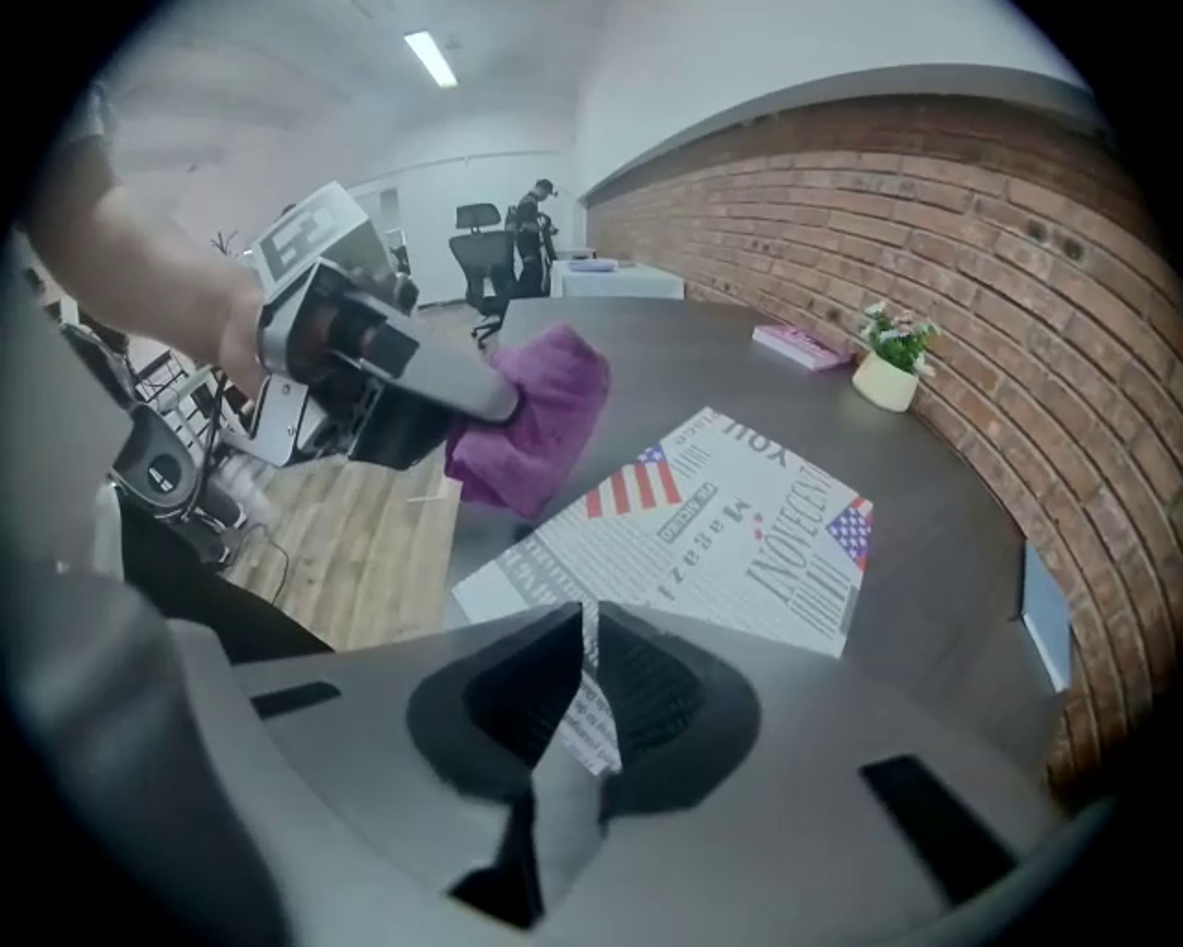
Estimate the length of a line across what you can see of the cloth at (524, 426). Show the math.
True size ≈ 10.8 cm
Edges: (485, 504), (574, 330)
Size in pixels = √((574 − 485)² + (504 − 330)²) = 195 px
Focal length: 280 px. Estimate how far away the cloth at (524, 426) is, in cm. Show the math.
Distance from the camera = focal length × true size / size in pixels = 280 × 10.8 / 195 = 15.5 cm
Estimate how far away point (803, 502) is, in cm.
17.1
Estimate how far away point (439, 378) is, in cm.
11.5
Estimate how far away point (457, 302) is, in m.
3.328
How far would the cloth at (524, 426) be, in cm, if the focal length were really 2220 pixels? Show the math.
Distance from the camera = focal length × true size / size in pixels = 2220 × 10.8 / 195 = 123.0 cm
